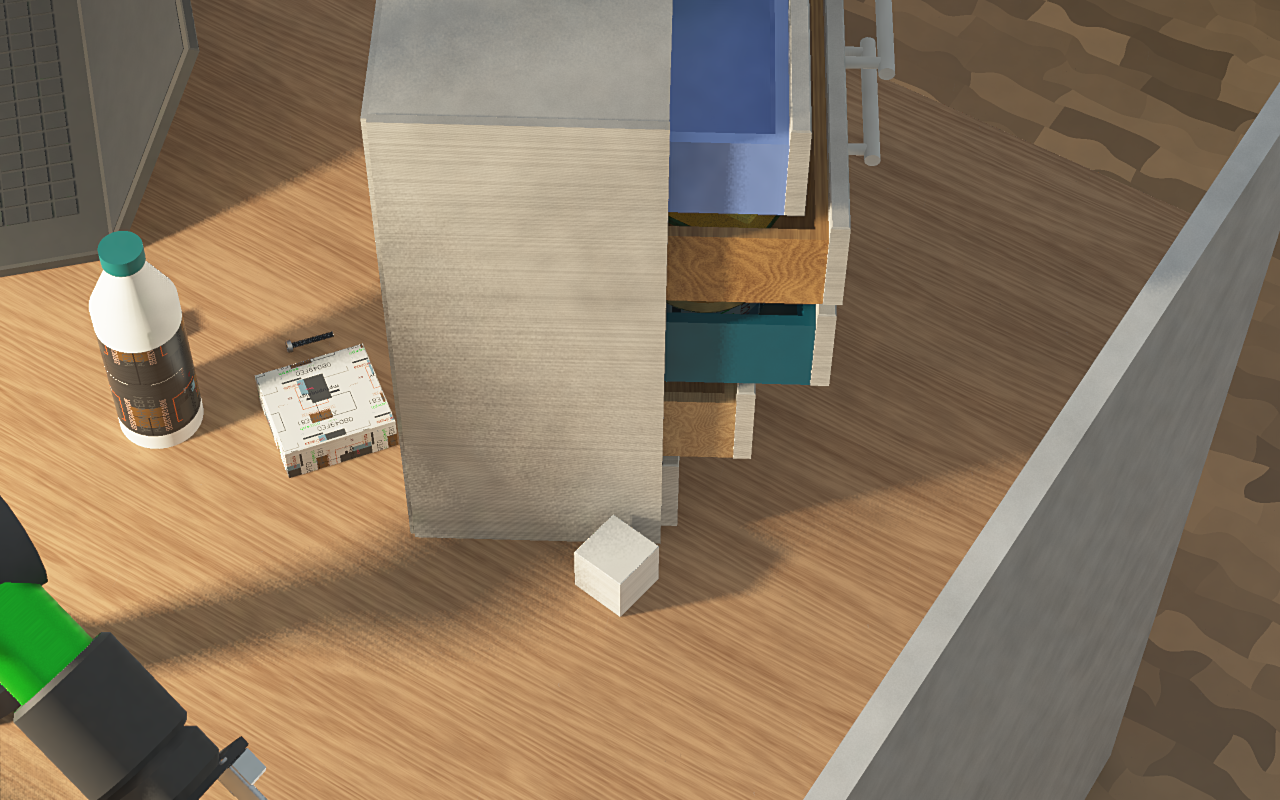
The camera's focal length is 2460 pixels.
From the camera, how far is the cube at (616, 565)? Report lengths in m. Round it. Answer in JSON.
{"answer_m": 1.7}
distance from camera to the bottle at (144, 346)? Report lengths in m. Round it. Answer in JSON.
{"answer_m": 1.7}
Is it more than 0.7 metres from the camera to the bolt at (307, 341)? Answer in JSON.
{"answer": true}
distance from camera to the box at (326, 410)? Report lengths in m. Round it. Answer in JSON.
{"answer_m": 1.8}
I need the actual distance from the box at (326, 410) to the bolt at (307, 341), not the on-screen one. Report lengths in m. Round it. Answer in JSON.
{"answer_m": 0.1}
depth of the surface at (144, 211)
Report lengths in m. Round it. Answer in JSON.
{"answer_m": 1.9}
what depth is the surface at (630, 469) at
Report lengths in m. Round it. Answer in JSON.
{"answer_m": 1.7}
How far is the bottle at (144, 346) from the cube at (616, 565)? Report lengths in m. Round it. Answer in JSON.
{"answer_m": 0.4}
